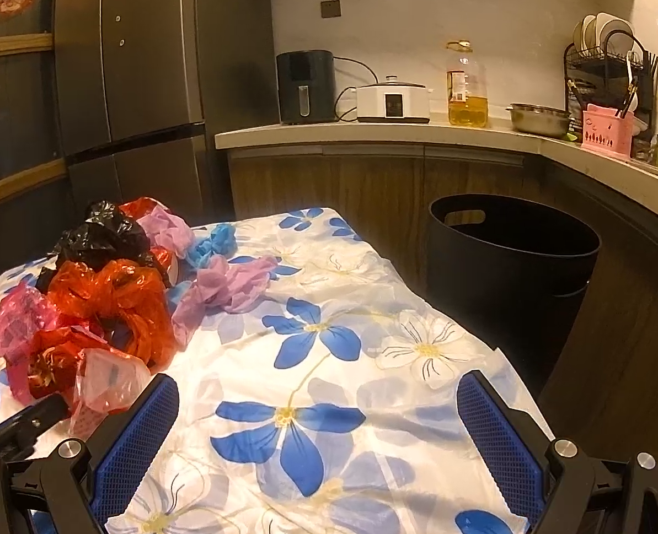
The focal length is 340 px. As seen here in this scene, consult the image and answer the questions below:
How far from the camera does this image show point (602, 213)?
1.605ft

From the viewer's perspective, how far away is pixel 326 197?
101.6cm

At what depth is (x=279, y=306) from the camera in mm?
346

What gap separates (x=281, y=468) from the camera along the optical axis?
0.628 feet

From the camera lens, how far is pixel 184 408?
229mm

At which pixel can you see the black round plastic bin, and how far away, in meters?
(511, 259), 0.284 meters

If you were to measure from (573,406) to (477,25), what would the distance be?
143.4 cm

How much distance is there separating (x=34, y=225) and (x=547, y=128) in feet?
6.64

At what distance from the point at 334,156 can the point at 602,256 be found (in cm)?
74.3

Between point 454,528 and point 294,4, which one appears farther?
point 294,4

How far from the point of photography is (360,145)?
3.037 ft

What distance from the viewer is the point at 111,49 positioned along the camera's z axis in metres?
0.79

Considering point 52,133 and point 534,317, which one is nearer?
point 534,317

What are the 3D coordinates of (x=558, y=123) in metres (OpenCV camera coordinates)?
(0.853, -0.542, 0.973)

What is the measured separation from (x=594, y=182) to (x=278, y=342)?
2.187 feet

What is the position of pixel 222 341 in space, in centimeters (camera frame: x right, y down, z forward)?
(-9.6, 6.7, 29.3)

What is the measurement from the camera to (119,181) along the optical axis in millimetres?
1013
